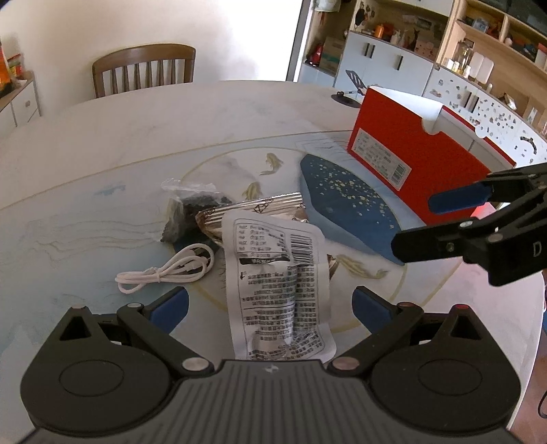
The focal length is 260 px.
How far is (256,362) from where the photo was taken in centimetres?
6.0

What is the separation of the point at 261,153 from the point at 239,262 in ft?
0.679

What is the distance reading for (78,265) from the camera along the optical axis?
0.553ft

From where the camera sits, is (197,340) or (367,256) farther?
(367,256)

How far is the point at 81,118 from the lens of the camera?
1.109ft

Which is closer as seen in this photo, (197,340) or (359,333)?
(197,340)

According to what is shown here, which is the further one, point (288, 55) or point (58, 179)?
point (288, 55)

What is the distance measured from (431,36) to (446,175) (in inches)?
96.07

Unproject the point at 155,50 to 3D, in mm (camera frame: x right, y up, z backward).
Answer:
(-486, 743, -799)

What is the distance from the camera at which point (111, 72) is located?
76.9 centimetres

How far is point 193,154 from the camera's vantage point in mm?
298

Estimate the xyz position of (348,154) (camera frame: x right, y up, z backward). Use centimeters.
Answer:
(11.8, 11.1, -36.5)

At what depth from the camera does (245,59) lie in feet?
3.566

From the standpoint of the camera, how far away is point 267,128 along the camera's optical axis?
1.234 feet

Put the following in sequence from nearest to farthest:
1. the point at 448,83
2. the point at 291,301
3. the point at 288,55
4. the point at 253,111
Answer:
the point at 291,301
the point at 253,111
the point at 288,55
the point at 448,83

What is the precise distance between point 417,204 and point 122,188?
0.347 m

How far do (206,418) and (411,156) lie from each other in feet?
1.067

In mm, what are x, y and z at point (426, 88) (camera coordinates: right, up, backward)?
(1260, 1132, -1572)

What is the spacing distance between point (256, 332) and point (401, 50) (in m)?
2.434

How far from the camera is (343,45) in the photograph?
209.8 centimetres

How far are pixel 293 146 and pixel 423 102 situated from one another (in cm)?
28.4

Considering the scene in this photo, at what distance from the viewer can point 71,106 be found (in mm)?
373

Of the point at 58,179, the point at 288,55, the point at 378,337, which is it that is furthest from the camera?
the point at 288,55
